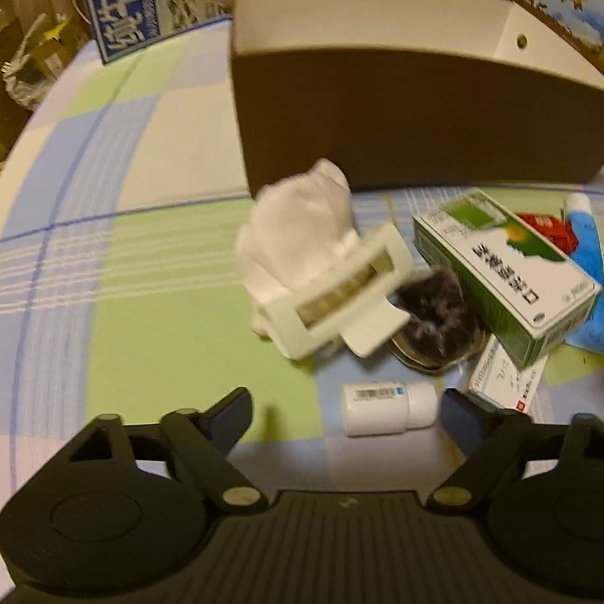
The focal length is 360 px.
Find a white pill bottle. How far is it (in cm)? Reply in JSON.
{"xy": [381, 408], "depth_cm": 17.0}
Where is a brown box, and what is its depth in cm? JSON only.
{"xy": [422, 92], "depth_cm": 18.5}
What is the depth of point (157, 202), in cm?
24.3
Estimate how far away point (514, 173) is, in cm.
27.6
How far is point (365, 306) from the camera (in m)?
0.186
